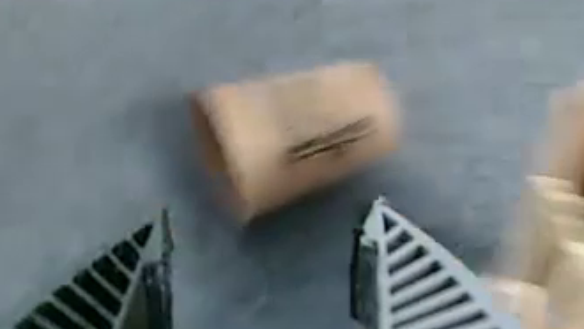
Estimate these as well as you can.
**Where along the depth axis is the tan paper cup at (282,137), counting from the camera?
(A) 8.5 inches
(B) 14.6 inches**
B

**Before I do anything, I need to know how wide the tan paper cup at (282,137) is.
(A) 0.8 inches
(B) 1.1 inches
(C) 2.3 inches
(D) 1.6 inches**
C

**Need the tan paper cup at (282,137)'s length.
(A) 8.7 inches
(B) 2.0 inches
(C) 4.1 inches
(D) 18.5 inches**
C

